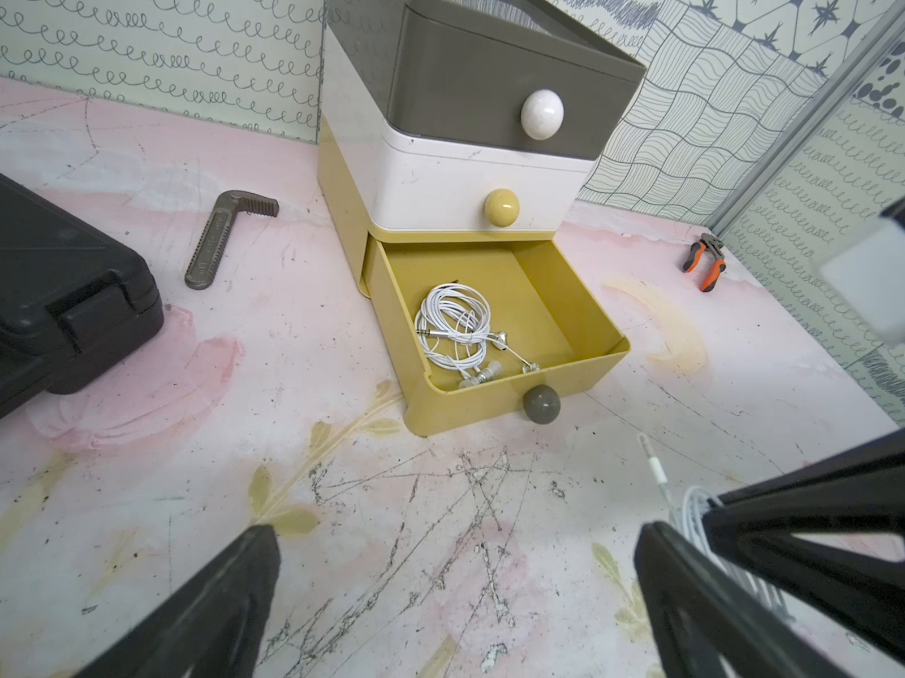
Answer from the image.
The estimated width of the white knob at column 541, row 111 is 0.03 m.
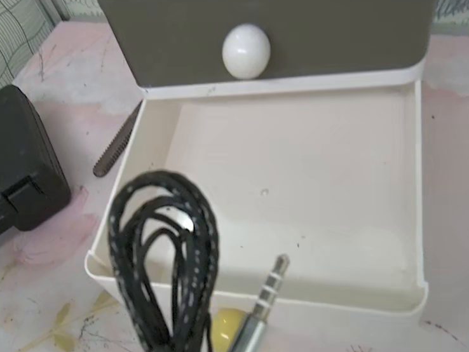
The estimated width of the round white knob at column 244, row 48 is 0.03 m.
